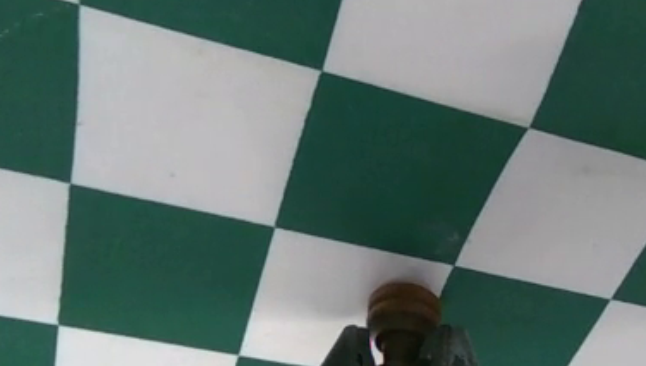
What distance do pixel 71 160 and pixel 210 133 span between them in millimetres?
25

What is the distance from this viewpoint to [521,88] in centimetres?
12.5

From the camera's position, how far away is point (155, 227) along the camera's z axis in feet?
0.481

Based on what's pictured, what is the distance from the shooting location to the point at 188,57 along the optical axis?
126 millimetres

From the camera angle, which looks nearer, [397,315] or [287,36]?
[287,36]

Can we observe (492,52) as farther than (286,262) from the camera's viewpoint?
No

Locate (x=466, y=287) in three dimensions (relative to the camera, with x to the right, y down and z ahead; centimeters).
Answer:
(3.0, 2.2, 15.2)

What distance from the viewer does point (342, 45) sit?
123 millimetres

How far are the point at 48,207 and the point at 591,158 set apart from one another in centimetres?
10.0

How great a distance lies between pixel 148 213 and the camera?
145mm

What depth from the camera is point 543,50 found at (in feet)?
0.398

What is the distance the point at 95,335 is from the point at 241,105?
6.6cm

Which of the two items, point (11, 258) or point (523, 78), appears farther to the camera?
point (11, 258)

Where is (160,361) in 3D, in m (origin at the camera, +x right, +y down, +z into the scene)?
(-0.035, 0.039, 0.168)

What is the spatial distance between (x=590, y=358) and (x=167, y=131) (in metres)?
0.105

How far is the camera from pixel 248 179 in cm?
13.9

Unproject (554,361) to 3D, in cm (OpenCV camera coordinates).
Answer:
(5.4, 4.2, 16.4)

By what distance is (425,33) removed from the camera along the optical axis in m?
0.121

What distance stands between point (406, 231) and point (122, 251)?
2.16 inches

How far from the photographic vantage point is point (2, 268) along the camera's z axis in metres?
0.154
